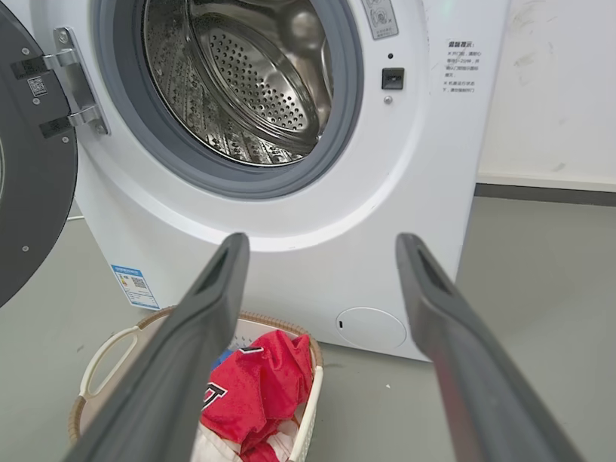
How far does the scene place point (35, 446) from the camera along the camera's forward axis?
0.591m

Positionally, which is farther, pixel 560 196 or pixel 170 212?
pixel 560 196

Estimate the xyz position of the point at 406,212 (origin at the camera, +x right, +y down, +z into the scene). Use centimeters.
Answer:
(11.9, -2.4, 45.3)

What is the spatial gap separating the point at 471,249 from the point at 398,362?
36.0 cm

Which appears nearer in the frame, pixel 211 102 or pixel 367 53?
pixel 367 53

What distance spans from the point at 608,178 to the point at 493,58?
83.0cm

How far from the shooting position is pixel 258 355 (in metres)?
0.525

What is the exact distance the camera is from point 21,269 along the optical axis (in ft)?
1.600

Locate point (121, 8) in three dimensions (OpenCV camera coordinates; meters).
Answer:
(-0.225, -0.267, 0.438)

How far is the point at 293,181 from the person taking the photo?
0.495m

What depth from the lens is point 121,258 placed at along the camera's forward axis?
0.681 metres

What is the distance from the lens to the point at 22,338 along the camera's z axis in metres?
0.779

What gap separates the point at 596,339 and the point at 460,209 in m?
0.462

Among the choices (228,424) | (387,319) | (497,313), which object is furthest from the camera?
(497,313)

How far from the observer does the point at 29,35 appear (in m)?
0.432

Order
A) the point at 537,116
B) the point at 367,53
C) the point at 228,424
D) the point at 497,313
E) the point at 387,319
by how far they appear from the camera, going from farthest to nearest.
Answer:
the point at 537,116 → the point at 497,313 → the point at 387,319 → the point at 228,424 → the point at 367,53

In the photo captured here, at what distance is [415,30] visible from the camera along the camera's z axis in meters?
0.348

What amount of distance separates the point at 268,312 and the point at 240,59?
0.534 m

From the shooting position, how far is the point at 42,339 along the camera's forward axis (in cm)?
77.0

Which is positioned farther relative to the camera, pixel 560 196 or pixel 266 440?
pixel 560 196

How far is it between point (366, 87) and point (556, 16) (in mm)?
655

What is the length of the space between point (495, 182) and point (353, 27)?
78.0 centimetres

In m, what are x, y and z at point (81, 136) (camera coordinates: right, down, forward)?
(-0.334, -0.140, 0.546)
